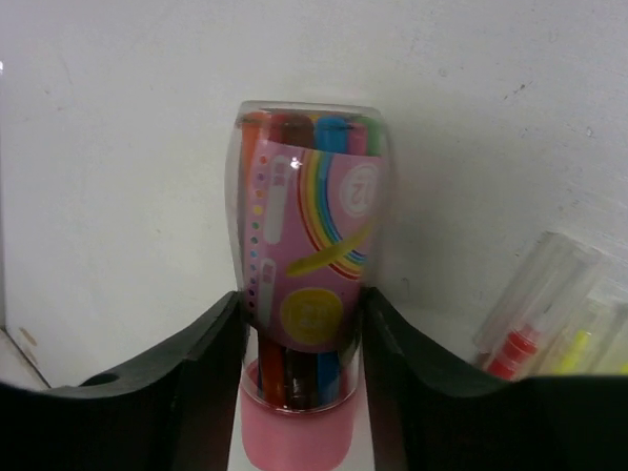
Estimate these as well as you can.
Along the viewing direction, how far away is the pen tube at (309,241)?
12.0cm
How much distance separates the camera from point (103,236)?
25.4cm
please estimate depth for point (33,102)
27.6cm
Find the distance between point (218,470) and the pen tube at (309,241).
6.4cm
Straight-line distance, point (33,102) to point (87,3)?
9.4cm
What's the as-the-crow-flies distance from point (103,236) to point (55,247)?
7.3cm
